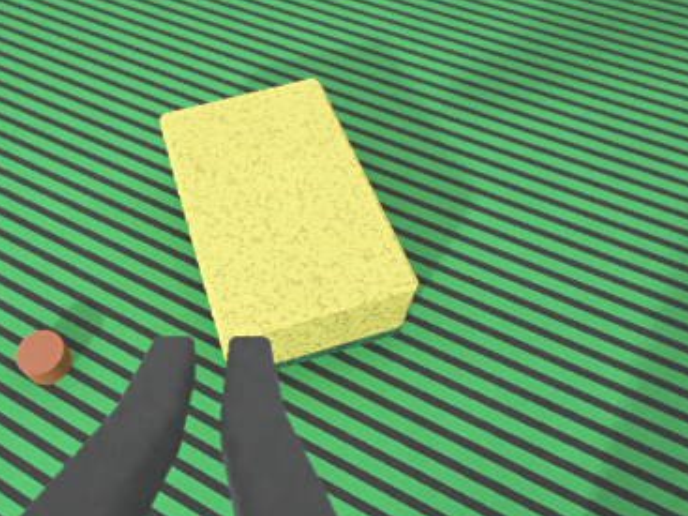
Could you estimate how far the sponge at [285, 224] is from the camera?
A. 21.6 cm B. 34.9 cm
A

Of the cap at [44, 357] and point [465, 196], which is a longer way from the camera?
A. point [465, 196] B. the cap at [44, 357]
A

